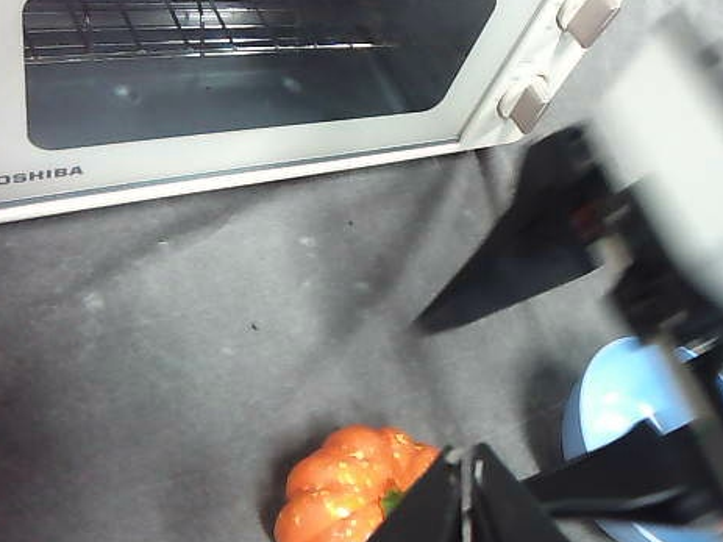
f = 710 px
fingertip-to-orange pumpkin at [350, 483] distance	215 mm.
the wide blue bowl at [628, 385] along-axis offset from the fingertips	309 mm.
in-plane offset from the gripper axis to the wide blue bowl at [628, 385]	104 mm right and 146 mm down.
